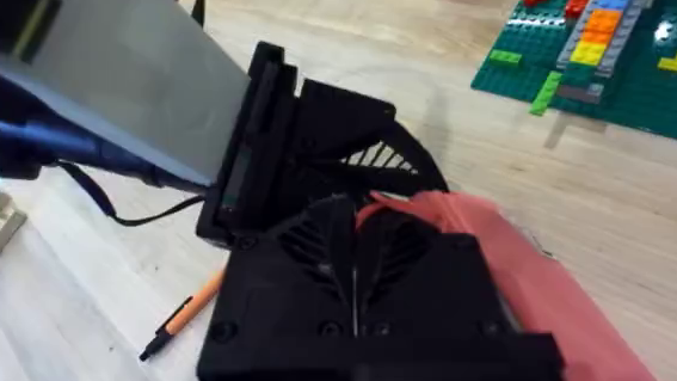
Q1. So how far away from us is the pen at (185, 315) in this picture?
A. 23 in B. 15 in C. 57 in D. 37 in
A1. B

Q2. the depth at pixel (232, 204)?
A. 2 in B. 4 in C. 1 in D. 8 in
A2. D

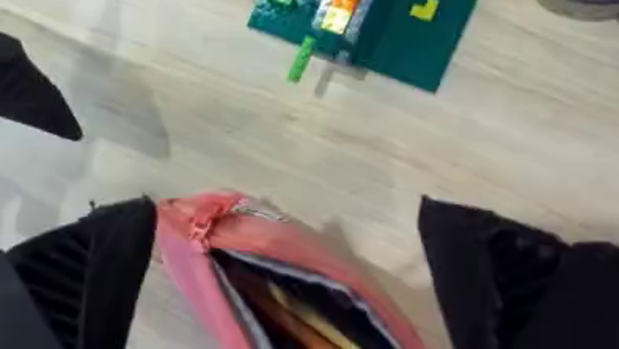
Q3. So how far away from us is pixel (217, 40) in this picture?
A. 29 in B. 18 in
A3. B

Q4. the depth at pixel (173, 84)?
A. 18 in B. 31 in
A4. A

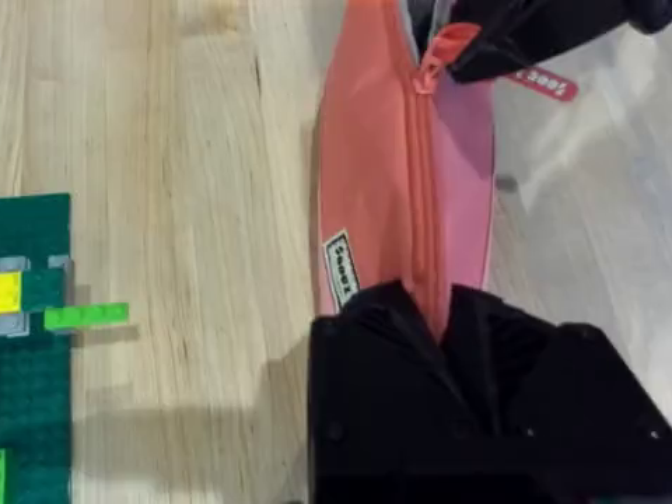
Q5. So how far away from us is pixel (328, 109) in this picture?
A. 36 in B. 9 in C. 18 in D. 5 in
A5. B

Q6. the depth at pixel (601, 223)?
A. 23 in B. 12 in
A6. B

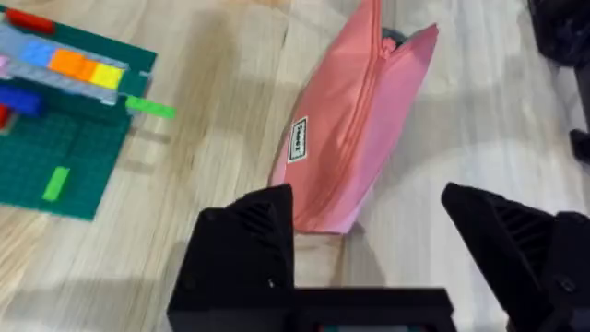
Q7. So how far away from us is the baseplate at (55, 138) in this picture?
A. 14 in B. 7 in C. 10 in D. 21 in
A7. C

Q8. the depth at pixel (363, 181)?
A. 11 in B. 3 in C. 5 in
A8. A

